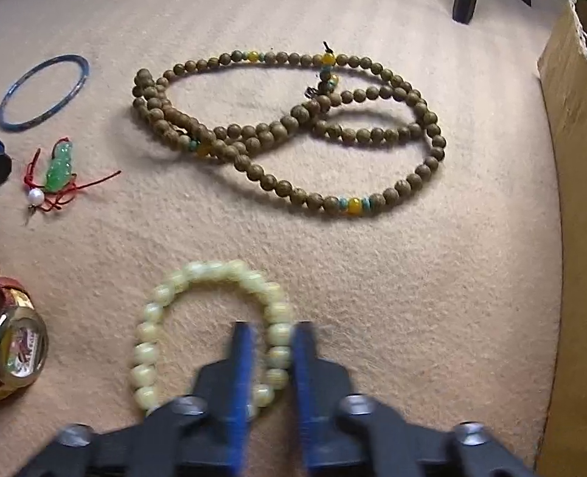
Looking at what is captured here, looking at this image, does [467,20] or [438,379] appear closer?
[438,379]

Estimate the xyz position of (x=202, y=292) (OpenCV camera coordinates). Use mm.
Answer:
(-32, 20, 131)

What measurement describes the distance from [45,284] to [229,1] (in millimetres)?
216

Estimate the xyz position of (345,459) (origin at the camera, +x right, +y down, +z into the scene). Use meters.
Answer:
(0.011, 0.044, 0.065)

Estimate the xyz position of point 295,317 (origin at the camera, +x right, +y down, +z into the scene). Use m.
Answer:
(0.001, 0.027, 0.126)

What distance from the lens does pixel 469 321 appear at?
4.89 inches

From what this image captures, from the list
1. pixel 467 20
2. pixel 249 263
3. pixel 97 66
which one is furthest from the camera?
pixel 467 20

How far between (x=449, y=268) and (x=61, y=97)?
0.747 ft

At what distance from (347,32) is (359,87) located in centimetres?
5.3

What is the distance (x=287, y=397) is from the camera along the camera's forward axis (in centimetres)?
11.5

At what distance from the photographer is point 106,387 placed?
11.5 centimetres

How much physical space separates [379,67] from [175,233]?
13.1 centimetres

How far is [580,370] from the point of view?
0.092m

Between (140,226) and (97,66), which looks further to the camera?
(97,66)

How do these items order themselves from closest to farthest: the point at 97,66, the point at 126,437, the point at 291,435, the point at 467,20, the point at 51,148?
the point at 126,437, the point at 291,435, the point at 51,148, the point at 97,66, the point at 467,20

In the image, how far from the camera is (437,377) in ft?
0.381

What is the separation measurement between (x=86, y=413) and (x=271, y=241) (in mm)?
96

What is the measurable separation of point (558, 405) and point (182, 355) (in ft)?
0.450

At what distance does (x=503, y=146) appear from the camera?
0.527ft

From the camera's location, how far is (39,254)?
139 mm

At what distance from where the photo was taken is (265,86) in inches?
7.02

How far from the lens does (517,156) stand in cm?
15.8

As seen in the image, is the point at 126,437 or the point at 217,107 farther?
the point at 217,107
